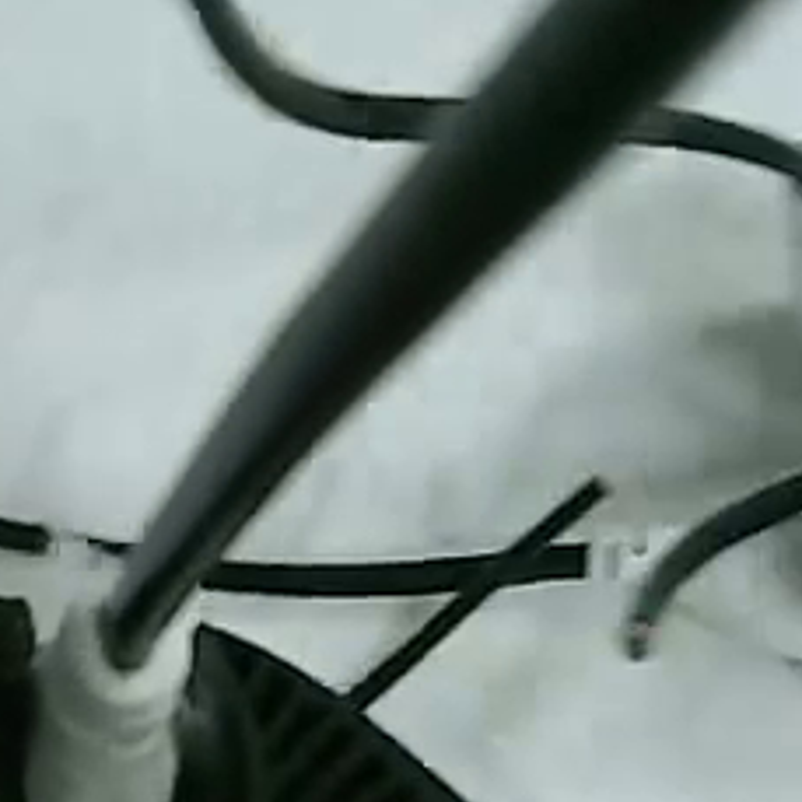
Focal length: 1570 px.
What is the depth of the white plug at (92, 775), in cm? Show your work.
Physical span: about 1.2 cm
Endpoints: (25, 772), (172, 780)
Span in the image = sqrt((172 - 25)^2 + (780 - 772)^2) = 147 px
Depth = focal length * physical span / span in the image = 1570 * 1.2 / 147 = 12.8 cm
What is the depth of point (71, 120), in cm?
30.1
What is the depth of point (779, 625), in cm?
22.2
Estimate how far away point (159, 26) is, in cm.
30.7
